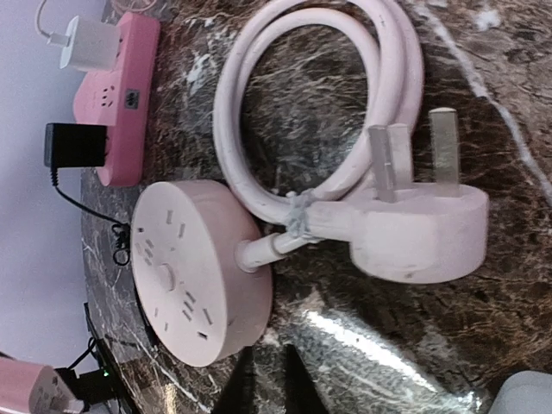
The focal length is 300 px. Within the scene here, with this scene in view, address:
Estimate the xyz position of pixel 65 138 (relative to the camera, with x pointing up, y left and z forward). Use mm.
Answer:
(53, 154, 185)

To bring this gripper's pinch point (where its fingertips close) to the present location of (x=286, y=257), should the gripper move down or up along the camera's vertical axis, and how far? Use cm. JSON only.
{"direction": "up", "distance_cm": 3.0}

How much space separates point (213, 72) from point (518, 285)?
175 mm

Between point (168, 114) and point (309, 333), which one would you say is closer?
point (309, 333)

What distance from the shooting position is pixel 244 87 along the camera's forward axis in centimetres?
13.6

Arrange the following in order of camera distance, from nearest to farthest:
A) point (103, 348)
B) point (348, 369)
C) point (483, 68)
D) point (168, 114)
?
point (483, 68), point (348, 369), point (168, 114), point (103, 348)

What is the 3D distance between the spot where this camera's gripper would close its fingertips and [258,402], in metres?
0.085

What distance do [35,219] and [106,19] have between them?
39.2 centimetres

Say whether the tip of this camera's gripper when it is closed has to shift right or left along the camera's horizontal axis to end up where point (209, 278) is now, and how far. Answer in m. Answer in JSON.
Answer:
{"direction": "left", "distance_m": 0.025}

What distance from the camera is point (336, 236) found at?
3.26 inches

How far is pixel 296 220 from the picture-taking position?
3.64 inches

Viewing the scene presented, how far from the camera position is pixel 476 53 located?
6.6cm

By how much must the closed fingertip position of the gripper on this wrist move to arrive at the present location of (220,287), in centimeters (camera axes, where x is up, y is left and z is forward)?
(2.0, 1.9, 2.1)

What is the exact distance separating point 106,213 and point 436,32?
14.60 inches

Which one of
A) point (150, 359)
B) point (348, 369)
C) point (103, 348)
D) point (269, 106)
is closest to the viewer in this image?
point (348, 369)

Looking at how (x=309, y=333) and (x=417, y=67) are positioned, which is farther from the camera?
(x=309, y=333)

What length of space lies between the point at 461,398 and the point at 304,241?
8.3 centimetres

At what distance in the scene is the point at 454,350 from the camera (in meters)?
0.077

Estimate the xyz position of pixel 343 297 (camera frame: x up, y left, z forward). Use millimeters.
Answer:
(-34, -29, 108)

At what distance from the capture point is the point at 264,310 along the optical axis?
0.426ft

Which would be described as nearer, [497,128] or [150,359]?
[497,128]

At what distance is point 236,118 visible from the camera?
0.134 meters

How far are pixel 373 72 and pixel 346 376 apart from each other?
116 millimetres

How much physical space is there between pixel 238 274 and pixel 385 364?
0.226ft

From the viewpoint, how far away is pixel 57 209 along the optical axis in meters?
0.483

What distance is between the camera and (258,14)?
0.116m

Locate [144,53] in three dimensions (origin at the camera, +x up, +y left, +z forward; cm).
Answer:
(12.7, 10.1, 20.5)
